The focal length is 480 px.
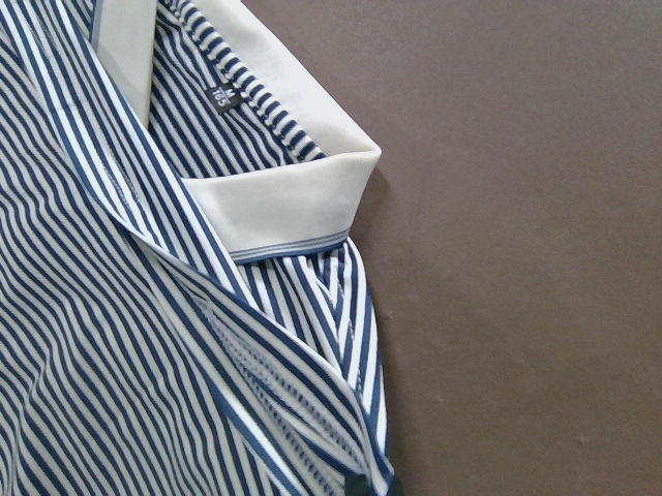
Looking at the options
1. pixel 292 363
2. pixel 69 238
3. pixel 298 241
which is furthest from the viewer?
pixel 69 238

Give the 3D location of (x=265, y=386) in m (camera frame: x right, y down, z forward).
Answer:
(-0.026, 0.055, 0.188)

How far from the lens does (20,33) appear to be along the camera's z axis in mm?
246

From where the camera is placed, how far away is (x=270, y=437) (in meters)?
0.188

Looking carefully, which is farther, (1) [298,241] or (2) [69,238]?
(2) [69,238]

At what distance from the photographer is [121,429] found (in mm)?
217

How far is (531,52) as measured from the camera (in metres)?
0.212

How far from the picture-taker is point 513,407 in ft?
0.648

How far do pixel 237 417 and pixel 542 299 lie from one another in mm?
135

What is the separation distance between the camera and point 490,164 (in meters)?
0.210

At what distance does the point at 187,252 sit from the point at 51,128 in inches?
4.23

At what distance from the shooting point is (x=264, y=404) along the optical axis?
189mm

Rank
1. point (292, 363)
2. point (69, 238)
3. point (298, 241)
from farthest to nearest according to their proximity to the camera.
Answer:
point (69, 238) > point (298, 241) > point (292, 363)

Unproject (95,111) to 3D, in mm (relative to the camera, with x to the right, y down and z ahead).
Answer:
(-112, -64, 226)

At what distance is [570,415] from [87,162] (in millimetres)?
235

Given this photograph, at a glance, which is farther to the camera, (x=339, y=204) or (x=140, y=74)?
(x=140, y=74)

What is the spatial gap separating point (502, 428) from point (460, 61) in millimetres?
161

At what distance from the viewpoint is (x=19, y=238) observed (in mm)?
235

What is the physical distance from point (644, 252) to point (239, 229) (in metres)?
0.168

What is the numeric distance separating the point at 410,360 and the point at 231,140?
0.131 m

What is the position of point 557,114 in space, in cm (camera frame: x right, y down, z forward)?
(9.7, -5.7, 20.7)

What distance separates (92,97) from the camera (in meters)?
0.227

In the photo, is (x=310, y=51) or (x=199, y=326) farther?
(x=310, y=51)
